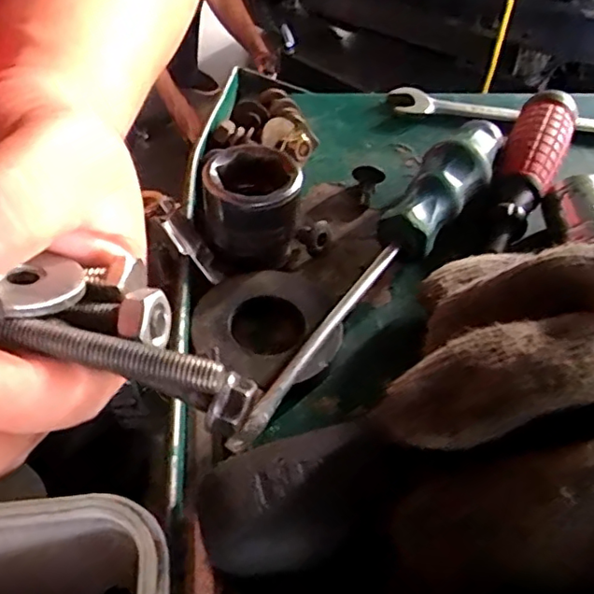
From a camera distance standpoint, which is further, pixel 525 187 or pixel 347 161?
pixel 347 161

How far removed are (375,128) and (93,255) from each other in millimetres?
177

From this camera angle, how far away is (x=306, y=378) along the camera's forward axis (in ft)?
0.594

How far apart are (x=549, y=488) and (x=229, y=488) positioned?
71 millimetres

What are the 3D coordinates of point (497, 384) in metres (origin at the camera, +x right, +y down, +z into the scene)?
(0.046, 0.020, 0.133)

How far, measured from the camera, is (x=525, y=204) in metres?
0.231

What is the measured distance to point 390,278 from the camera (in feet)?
0.728

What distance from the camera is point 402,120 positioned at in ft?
0.964

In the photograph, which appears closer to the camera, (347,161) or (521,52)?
(347,161)

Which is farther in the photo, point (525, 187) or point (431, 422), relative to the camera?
point (525, 187)

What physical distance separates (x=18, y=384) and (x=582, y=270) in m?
0.142

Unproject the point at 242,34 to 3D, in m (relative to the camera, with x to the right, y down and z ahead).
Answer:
(-0.160, -0.769, 1.687)

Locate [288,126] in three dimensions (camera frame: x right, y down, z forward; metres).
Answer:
(-0.004, -0.077, 0.260)

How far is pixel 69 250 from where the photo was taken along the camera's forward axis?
158 mm

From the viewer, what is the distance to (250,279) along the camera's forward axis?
0.667 ft

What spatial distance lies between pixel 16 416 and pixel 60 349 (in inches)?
0.67

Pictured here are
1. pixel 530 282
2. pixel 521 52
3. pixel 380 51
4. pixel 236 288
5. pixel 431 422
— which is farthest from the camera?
pixel 380 51

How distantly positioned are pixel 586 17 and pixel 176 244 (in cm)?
114.1

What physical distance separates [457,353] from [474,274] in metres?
0.065

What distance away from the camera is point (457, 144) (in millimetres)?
234

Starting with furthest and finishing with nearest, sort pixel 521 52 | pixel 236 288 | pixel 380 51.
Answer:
pixel 380 51 → pixel 521 52 → pixel 236 288

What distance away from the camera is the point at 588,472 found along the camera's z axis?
0.120m

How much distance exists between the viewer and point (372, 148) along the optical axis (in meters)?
0.279
